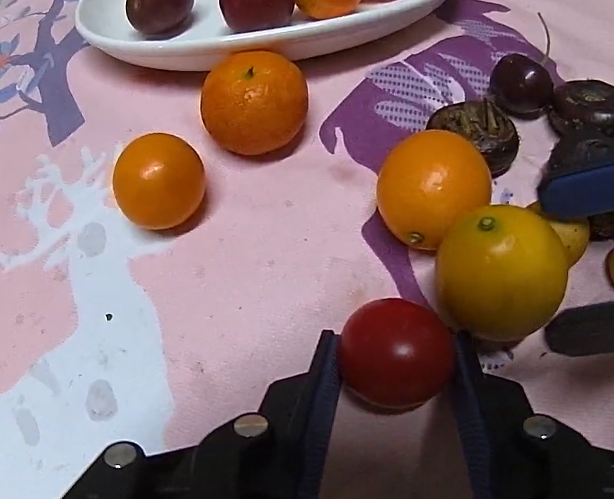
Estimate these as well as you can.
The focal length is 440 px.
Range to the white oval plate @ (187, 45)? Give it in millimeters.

166 millimeters

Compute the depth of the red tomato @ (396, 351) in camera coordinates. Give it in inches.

4.0 inches

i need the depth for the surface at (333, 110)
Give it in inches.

7.2 inches

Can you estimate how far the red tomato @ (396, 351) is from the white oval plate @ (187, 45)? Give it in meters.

0.146 meters

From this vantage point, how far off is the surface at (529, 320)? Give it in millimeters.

97 millimeters

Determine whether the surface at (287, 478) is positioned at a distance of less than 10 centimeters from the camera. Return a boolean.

true

